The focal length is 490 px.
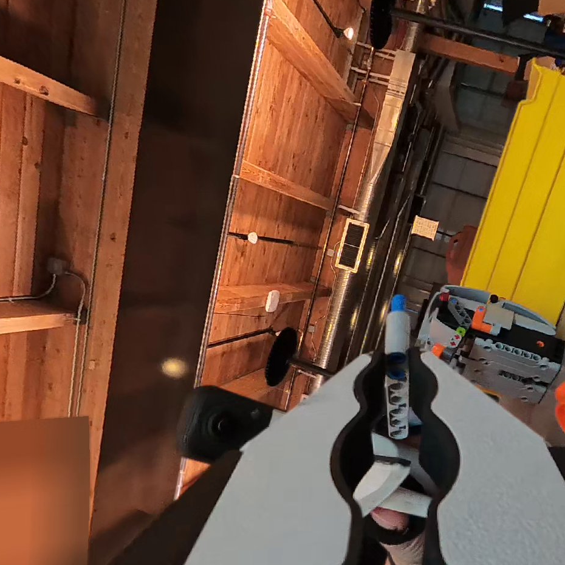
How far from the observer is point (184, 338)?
3.514m

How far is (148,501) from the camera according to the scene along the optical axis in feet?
12.990

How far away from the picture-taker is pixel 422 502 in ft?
0.638

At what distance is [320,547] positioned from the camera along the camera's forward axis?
0.068m

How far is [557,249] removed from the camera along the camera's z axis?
43.2cm

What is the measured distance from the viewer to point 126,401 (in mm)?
3729

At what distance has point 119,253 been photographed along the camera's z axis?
356.4 centimetres
